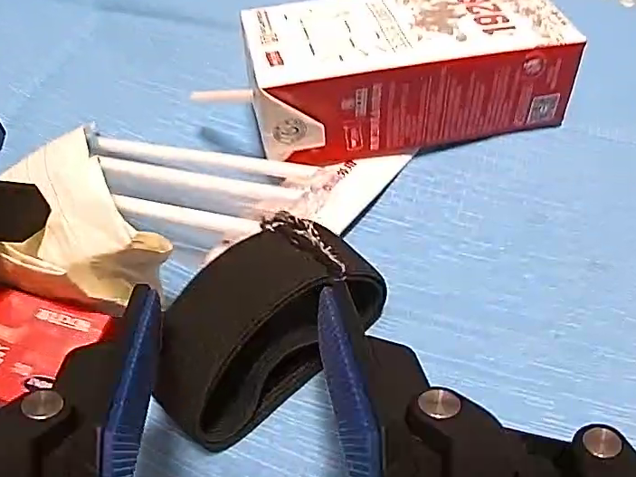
Lengthwise, the black strap at (x=240, y=334) comes in at around 6.3 centimetres.
The z-distance from the camera to the black strap at (x=240, y=334) is 12.4 centimetres.
From the lens, the small red box at (x=381, y=72) is about 16.6 centimetres away.
